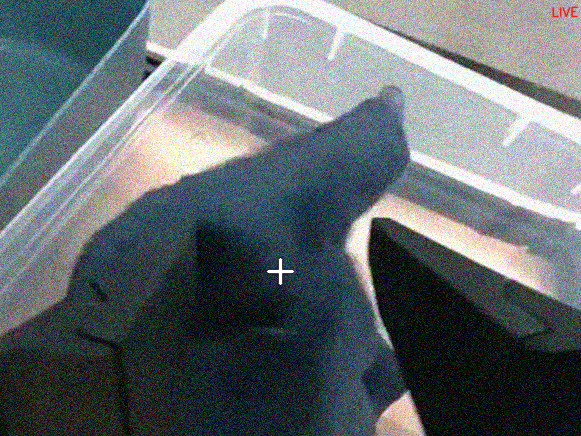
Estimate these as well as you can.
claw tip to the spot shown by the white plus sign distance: 1.2 cm
